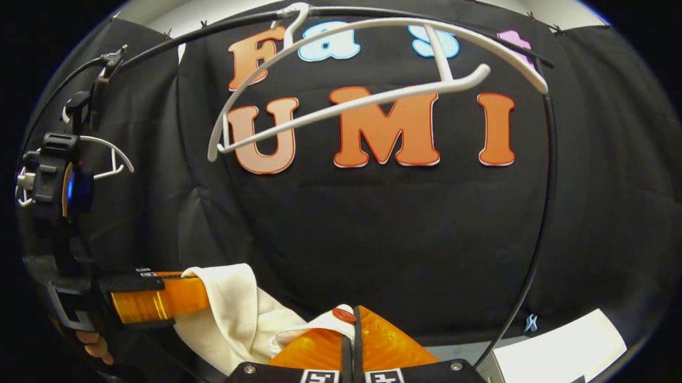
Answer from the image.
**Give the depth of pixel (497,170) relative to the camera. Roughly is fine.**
about 71 centimeters

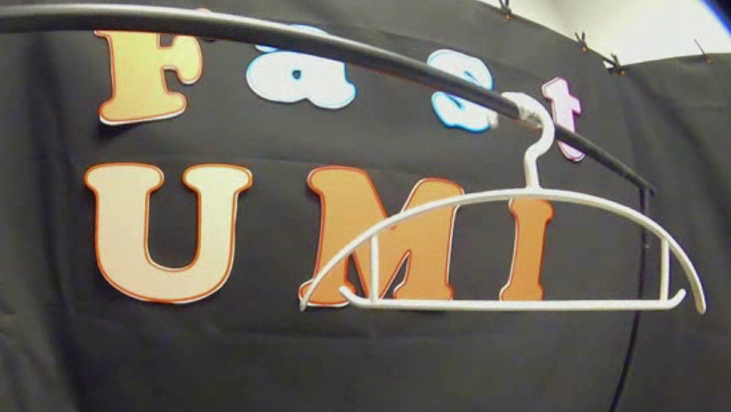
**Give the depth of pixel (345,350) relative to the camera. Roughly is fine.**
about 87 centimeters

